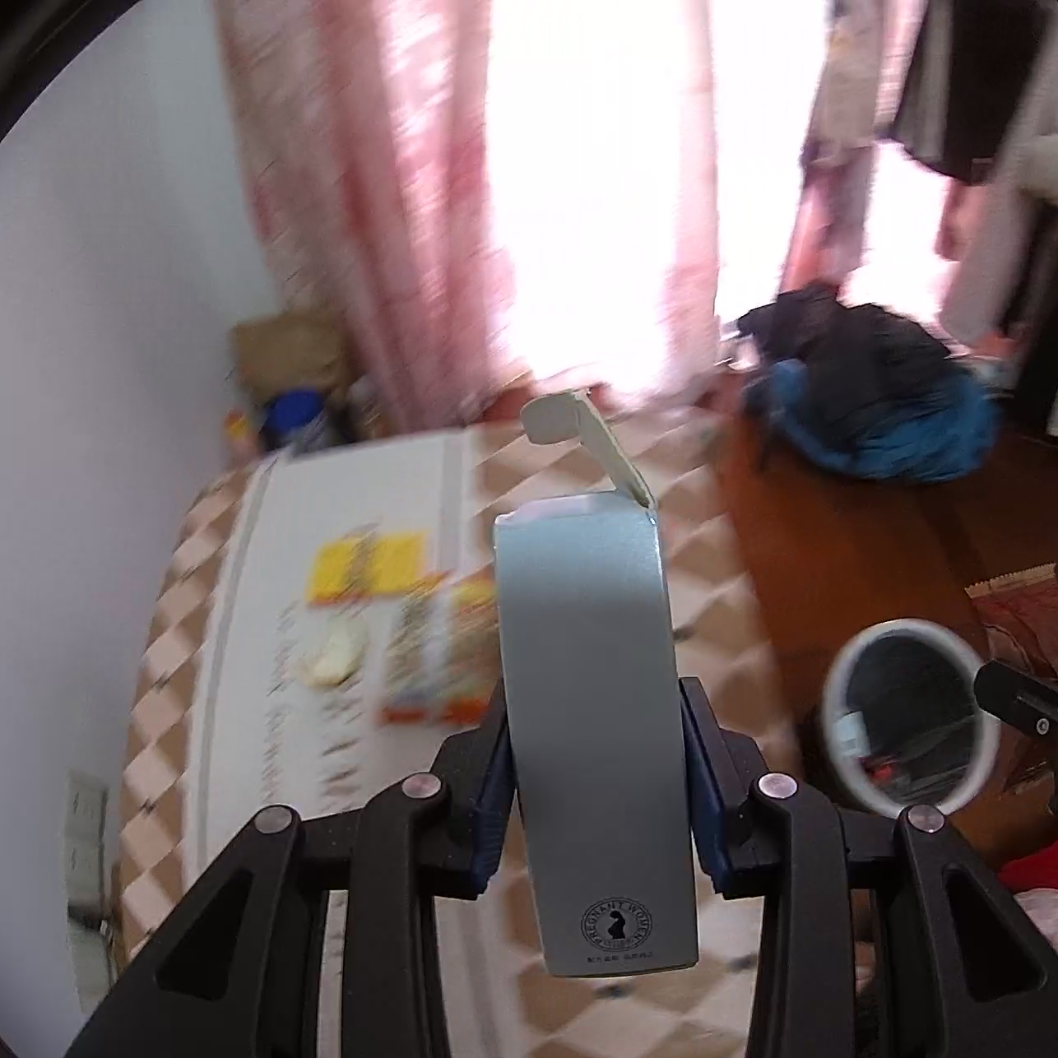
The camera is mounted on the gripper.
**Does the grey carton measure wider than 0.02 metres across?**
yes

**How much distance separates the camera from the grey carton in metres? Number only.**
0.092

